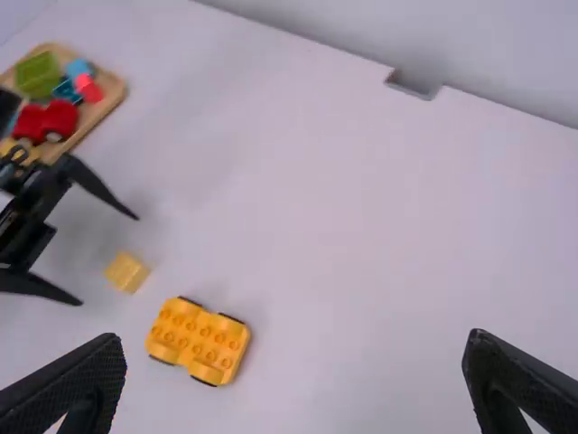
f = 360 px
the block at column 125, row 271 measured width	3.9 centimetres
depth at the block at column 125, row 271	37.8 centimetres
